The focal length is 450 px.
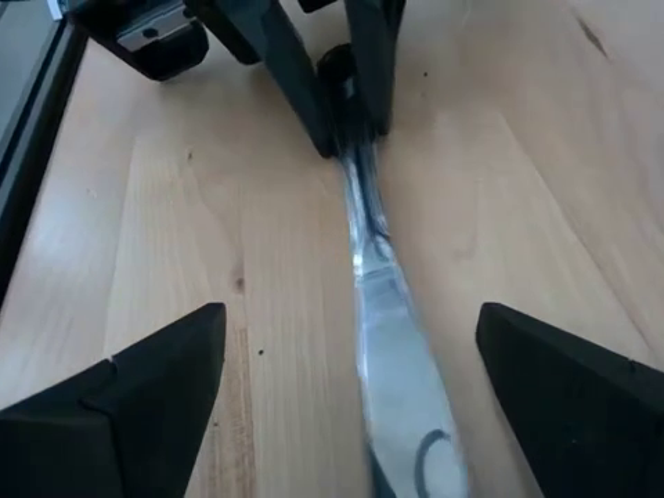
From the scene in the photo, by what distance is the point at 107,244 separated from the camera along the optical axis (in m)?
0.130

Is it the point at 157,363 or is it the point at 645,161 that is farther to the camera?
the point at 645,161

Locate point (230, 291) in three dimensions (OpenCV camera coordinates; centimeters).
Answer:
(-2.6, 1.1, 11.2)

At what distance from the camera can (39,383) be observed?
11.1 centimetres

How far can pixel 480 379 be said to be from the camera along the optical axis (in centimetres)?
9.0

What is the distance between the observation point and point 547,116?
120 millimetres

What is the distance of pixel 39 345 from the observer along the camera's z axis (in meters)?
0.118

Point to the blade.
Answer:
(394, 345)

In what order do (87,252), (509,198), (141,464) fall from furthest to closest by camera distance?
(87,252), (509,198), (141,464)

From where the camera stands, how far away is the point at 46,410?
55 mm

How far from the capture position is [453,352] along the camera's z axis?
9.4 centimetres

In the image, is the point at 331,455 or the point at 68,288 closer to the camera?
the point at 331,455

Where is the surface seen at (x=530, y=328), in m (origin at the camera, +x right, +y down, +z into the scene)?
(0.039, 0.016, 0.089)

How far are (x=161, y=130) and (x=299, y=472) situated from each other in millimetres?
121

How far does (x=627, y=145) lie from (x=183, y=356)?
0.117 m

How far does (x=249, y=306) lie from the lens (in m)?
0.109

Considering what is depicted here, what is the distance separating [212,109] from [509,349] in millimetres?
122

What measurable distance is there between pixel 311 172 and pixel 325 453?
0.245 ft
